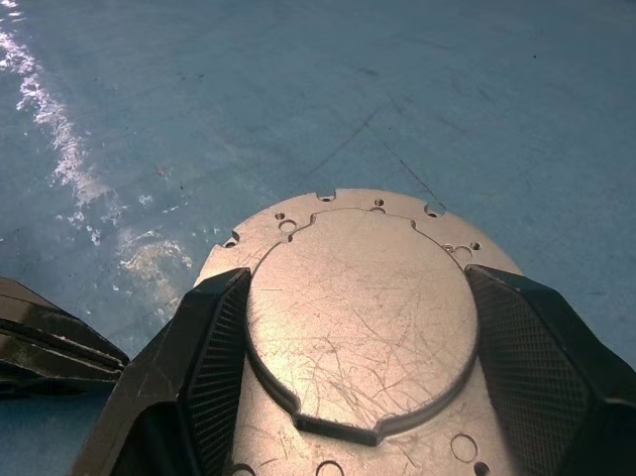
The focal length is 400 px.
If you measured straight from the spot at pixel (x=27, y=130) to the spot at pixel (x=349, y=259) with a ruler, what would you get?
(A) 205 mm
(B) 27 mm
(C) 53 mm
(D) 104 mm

(A)

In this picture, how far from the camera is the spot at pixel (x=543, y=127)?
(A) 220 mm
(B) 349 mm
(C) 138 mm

(A)

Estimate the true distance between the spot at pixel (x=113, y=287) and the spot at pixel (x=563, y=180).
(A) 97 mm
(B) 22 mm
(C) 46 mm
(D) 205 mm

(D)

